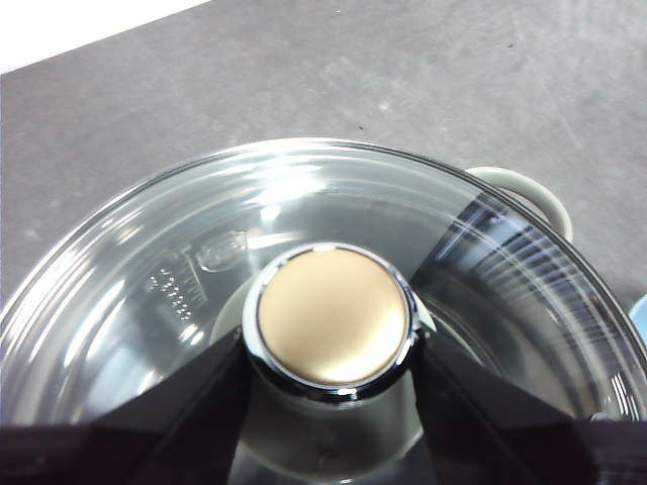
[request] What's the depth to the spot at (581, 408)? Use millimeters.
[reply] 182 mm
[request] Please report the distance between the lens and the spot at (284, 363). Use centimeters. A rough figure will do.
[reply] 10 cm
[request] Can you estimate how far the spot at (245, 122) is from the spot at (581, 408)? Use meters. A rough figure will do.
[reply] 0.36 m
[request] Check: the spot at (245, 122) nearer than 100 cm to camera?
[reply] yes
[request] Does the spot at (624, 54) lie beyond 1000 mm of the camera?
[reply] no
